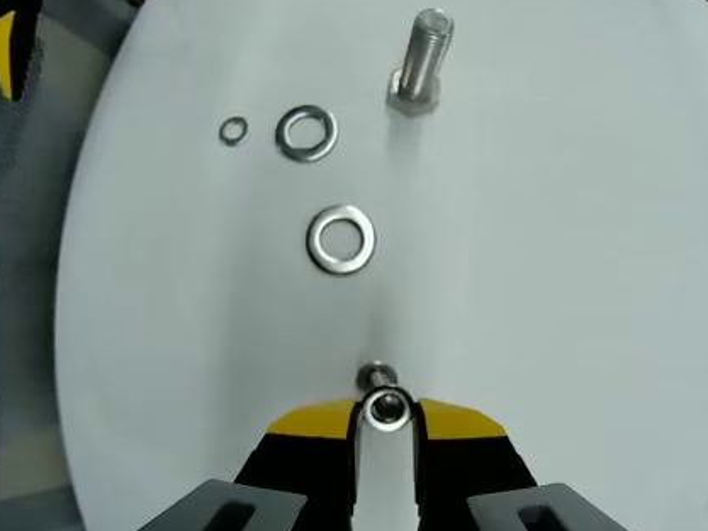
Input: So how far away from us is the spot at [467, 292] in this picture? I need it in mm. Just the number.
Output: 185
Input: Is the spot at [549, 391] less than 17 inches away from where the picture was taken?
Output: Yes.
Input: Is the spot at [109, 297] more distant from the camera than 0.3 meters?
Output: No.
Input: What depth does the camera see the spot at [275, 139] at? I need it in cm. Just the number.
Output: 19.2
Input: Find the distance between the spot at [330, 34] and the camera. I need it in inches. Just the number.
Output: 8.0
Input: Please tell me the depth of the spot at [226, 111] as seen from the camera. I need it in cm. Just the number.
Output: 19.5
